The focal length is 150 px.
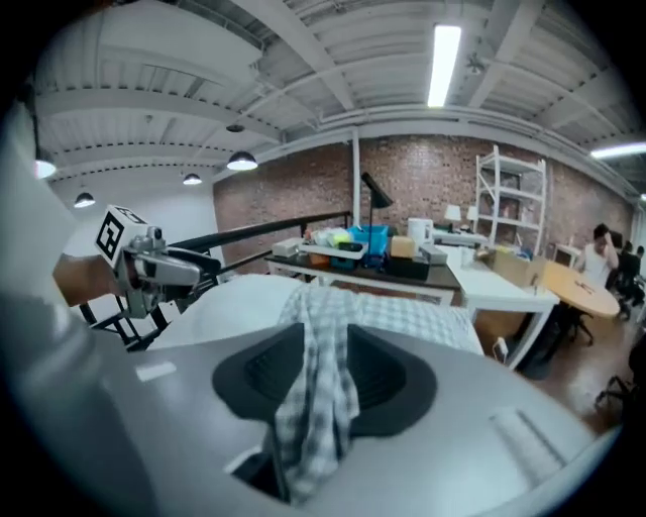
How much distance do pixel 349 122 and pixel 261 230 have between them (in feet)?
8.184

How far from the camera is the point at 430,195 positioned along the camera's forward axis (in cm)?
220.8

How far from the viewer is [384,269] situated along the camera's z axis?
75.4 cm

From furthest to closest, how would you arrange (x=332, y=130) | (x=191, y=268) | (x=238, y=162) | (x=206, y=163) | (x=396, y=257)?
(x=206, y=163) > (x=332, y=130) > (x=238, y=162) > (x=396, y=257) > (x=191, y=268)

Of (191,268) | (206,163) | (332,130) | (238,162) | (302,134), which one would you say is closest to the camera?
(191,268)

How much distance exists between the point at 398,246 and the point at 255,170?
456.3 centimetres

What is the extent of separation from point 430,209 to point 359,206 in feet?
4.210

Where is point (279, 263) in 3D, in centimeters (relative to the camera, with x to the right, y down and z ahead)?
(-32.0, 8.0, 103.0)

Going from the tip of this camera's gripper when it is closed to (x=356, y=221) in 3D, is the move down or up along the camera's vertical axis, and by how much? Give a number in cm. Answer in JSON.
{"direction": "up", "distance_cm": 61.8}

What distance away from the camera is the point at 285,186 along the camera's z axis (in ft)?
11.601

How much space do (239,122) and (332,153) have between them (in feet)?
6.289

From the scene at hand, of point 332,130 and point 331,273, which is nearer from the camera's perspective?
point 331,273

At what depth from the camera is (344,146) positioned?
2.650 meters

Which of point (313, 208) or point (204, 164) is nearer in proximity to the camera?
point (313, 208)

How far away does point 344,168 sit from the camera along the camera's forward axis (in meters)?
2.778

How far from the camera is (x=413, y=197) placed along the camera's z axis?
235.5 cm

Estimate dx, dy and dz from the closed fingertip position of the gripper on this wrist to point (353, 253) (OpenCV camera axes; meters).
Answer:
(0.152, -0.041, 0.659)

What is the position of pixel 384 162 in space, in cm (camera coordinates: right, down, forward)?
(105.8, -161.0, 241.4)

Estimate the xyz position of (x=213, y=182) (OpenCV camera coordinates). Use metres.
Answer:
(-4.487, -2.783, 5.005)

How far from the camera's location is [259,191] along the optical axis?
3.979 m

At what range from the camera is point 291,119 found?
2573 millimetres

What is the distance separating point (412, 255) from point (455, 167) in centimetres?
253.6

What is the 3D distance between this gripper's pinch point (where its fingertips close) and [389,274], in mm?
699

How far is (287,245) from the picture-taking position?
105.8cm

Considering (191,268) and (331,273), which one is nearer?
(191,268)

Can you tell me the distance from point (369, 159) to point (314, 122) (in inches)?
52.37

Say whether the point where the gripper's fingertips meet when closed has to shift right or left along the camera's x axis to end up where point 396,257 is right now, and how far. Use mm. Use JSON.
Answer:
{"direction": "right", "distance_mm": 362}
